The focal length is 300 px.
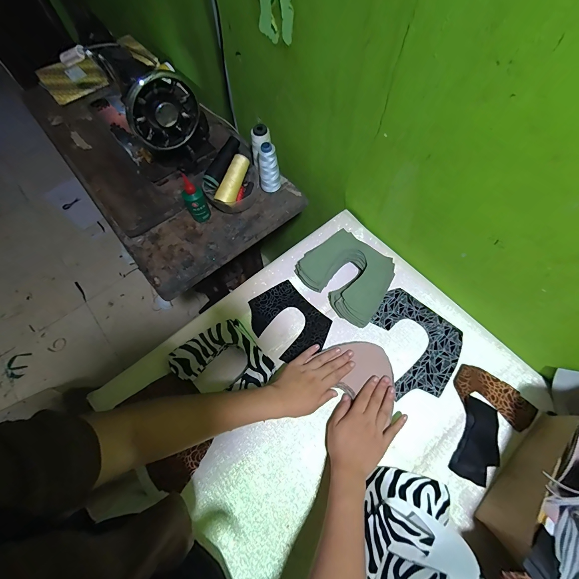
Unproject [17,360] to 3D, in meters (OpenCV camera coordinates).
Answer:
(-1.149, 0.298, 1.247)

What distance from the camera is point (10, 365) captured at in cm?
123.4

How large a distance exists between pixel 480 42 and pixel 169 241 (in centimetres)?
59.0

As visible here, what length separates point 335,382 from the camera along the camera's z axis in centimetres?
48.7

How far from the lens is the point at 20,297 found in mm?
1382

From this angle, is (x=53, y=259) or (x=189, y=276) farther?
(x=53, y=259)

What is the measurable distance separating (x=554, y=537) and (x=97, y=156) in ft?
3.432

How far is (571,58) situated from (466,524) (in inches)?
21.81

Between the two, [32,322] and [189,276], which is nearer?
[189,276]

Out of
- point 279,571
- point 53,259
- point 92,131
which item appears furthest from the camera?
point 53,259

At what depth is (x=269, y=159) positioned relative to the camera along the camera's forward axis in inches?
23.89

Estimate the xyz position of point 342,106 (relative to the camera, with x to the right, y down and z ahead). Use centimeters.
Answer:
(8.9, -30.6, 49.5)

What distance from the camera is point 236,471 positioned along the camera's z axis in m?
0.464

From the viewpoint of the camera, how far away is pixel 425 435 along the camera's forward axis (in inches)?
18.54

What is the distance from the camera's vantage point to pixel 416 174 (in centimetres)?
45.5

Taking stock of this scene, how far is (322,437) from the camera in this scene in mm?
478

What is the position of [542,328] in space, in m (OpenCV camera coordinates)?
(0.387, 0.060, 0.451)

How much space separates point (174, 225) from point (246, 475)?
0.516 meters

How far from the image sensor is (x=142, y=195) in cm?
65.3

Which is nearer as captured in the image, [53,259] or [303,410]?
[303,410]

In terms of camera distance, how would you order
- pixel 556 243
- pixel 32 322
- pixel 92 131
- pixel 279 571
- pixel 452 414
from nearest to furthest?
pixel 556 243
pixel 279 571
pixel 452 414
pixel 92 131
pixel 32 322

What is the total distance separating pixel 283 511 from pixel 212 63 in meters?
0.966

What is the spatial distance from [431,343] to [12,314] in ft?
5.653
